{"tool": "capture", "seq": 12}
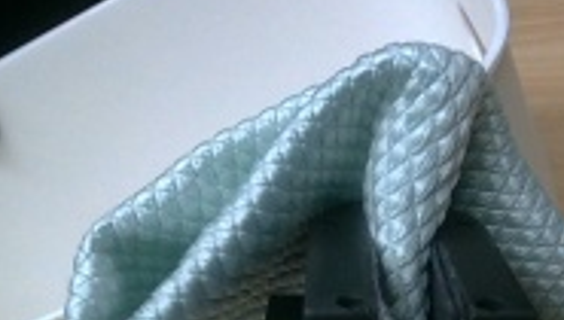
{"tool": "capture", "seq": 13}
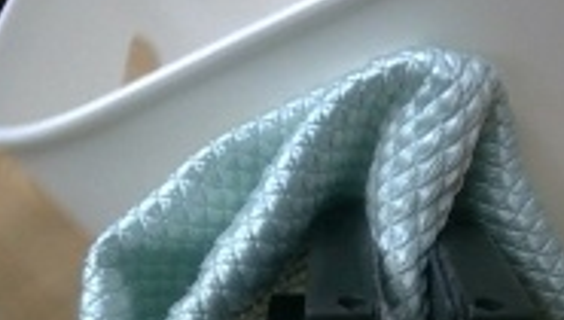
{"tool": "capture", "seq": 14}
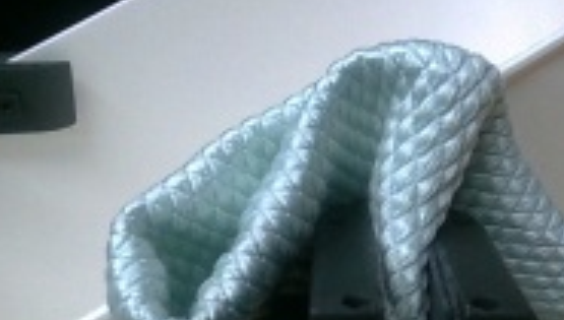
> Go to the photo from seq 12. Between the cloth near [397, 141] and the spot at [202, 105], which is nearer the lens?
cloth near [397, 141]
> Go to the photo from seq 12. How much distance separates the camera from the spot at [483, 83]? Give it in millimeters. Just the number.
95
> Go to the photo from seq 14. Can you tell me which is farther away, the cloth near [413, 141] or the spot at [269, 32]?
spot at [269, 32]
